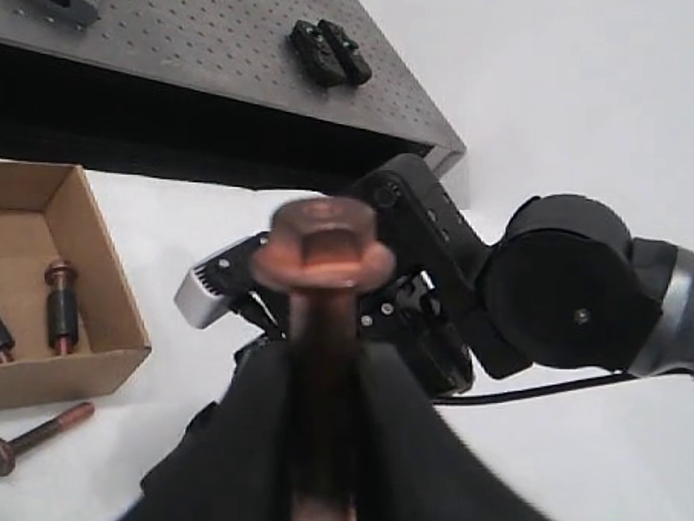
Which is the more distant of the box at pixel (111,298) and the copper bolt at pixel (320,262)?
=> the box
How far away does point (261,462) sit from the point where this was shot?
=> 8.4 centimetres
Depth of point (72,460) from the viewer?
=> 42.7 centimetres
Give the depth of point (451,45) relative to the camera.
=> 100.8 centimetres
